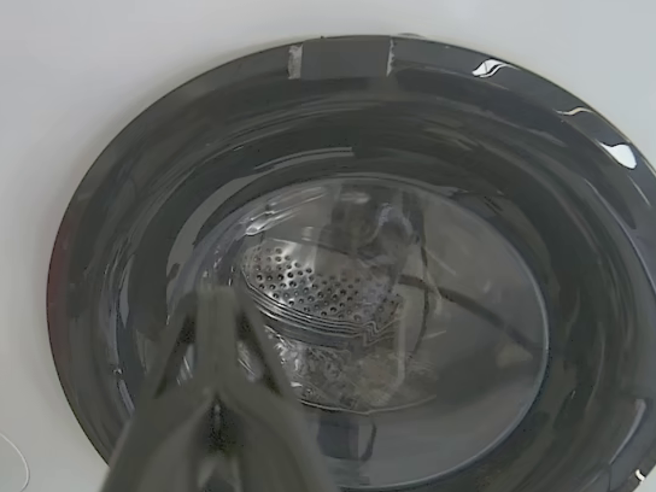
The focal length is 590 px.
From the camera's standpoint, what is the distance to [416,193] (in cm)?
43.5

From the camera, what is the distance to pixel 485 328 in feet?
1.574

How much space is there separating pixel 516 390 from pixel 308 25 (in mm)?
312

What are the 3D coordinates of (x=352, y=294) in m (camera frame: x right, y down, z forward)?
(0.019, 0.041, 0.500)

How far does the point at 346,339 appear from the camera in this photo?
20.34 inches

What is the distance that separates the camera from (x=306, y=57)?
1.233 feet

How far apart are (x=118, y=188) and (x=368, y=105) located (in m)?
0.180

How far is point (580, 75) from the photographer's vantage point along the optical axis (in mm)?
399

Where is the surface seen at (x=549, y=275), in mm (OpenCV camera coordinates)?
(148, 21, 433)

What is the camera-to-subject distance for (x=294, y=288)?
0.501 m

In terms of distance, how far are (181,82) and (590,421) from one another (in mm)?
381

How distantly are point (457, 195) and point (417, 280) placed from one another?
8.8 centimetres

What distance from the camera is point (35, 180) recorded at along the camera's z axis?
0.424m

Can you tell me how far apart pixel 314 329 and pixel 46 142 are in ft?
0.865

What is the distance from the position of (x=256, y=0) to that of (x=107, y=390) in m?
0.332

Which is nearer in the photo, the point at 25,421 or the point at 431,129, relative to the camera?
the point at 431,129

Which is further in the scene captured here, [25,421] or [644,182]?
[25,421]

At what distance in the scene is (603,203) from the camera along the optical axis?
406mm

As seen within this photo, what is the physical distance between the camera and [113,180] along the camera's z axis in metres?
0.405

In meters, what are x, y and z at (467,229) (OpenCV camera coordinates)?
(0.097, -0.011, 0.447)
